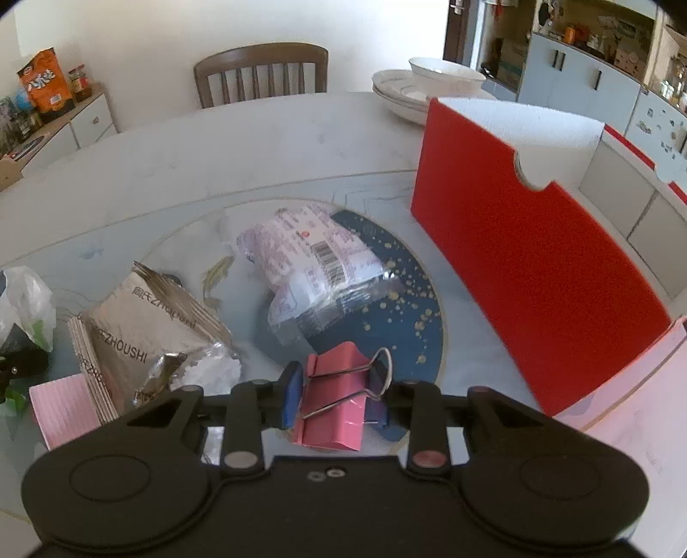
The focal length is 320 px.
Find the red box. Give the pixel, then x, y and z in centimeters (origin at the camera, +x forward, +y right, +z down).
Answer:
(537, 258), at (14.9, 10.9, -1.8)

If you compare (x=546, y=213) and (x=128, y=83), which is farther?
(x=128, y=83)

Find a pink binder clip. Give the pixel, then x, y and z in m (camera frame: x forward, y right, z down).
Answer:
(335, 399), at (0.129, 0.000, 0.045)

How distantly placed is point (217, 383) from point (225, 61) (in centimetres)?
109.4

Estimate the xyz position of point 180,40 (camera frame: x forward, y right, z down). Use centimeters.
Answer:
(73.3, -53.3, -85.9)

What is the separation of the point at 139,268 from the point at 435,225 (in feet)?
0.723

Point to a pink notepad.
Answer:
(65, 408)

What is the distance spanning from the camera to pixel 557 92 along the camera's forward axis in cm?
148.4

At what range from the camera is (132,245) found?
25.3 cm

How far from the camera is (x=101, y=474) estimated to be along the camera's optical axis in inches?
1.62

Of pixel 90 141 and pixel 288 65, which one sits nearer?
pixel 90 141

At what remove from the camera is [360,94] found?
0.491m

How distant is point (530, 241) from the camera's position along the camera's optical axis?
151mm

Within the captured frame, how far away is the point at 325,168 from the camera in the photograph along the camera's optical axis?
32.3 cm

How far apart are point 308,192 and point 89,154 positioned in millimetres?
457

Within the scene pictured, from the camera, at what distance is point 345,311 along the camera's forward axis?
0.192m

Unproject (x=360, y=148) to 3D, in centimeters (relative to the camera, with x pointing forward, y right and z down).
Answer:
(35.3, 2.8, -17.1)

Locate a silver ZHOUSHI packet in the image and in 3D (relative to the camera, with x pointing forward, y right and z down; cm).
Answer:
(146, 339), at (16.0, -11.0, 2.8)

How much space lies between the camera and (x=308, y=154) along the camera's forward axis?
34.3cm

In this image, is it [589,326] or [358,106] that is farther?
[358,106]

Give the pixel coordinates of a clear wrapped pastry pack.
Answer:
(314, 262)

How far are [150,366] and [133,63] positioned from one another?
119.5 cm
